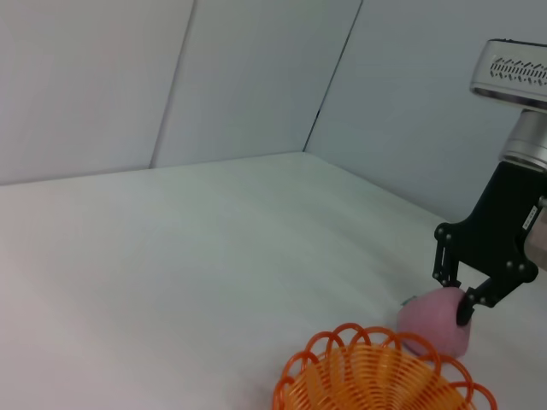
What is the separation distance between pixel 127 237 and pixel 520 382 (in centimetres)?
35.4

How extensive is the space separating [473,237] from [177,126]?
0.35m

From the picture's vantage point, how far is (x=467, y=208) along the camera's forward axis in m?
0.80

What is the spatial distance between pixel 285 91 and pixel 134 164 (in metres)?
0.28

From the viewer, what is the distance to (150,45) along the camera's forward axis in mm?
509

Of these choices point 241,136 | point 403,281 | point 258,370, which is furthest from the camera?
point 241,136

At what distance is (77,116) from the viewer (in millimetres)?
480

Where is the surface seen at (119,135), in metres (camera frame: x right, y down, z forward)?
(-0.151, -0.073, 0.532)

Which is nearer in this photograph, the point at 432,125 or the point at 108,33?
the point at 108,33

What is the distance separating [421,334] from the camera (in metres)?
0.41

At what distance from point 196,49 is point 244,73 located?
10.2 cm

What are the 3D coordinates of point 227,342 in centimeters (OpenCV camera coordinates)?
(-2.8, 9.4, 36.0)

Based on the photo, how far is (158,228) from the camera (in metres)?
0.47

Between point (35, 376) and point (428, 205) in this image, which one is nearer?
point (35, 376)

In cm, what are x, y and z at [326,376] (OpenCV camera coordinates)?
(3.7, 10.7, 33.1)

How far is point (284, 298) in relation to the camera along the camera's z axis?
0.44m

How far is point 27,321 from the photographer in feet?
1.04

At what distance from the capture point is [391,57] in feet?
2.65

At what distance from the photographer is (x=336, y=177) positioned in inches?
32.38

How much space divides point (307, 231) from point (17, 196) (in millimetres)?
294

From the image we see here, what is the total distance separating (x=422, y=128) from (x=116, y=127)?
1.584ft

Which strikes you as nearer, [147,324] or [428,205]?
[147,324]

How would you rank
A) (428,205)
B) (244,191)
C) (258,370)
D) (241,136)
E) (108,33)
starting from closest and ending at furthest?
(258,370), (108,33), (244,191), (241,136), (428,205)
